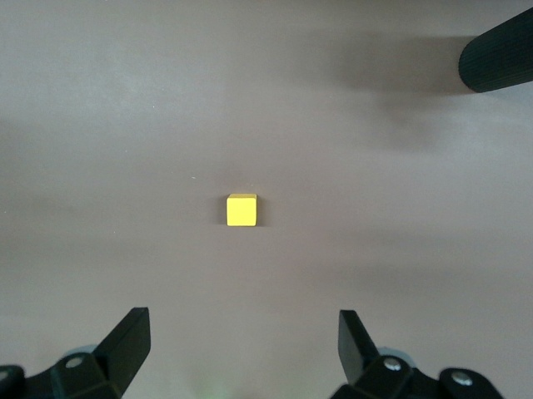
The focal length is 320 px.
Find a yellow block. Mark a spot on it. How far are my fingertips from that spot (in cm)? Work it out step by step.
Where the fingertips would meet: at (247, 317), depth ≈ 16.4 cm
Yellow block: at (241, 204), depth ≈ 55.4 cm
Forward = object depth - fingertip depth = 55.4 - 16.4 = 39.0 cm
Right of the fingertips ≈ -3.5 cm
Down from the fingertips ≈ -5.4 cm
Straight-line distance = sqrt(forward^2 + right^2 + down^2) = sqrt(39.0^2 + (-3.5)^2 + (-5.4)^2) = 39.5 cm
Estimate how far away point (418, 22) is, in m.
0.547
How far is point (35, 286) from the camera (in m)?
0.639
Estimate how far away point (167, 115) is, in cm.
57.7
